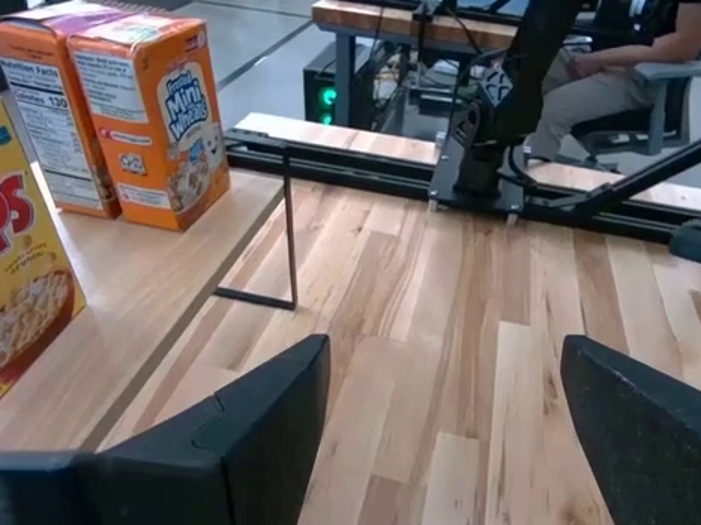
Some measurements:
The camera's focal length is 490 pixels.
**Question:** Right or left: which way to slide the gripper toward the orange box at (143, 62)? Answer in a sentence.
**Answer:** From the hand's current position, the orange box at (143, 62) is to the left.

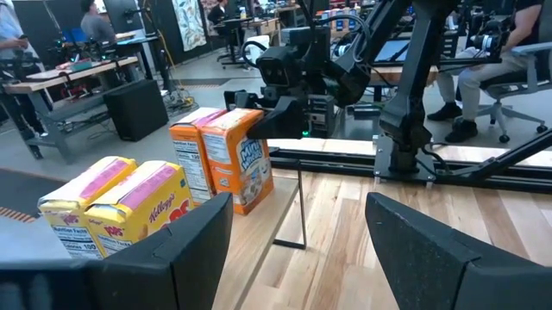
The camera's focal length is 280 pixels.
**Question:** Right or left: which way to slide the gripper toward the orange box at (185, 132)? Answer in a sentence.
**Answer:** From the hand's current position, the orange box at (185, 132) is to the left.

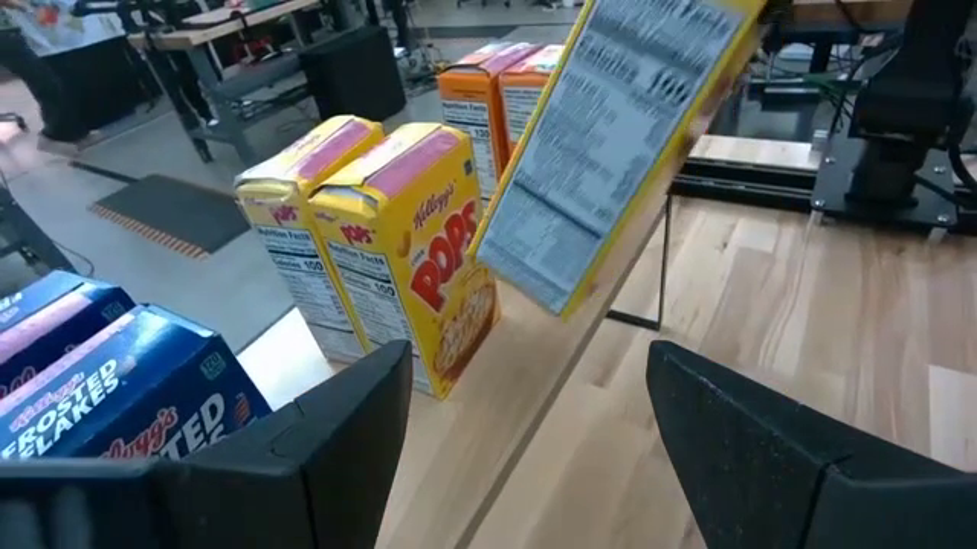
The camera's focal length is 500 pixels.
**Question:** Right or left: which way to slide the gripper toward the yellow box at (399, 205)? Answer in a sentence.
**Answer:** From the hand's current position, the yellow box at (399, 205) is to the left.

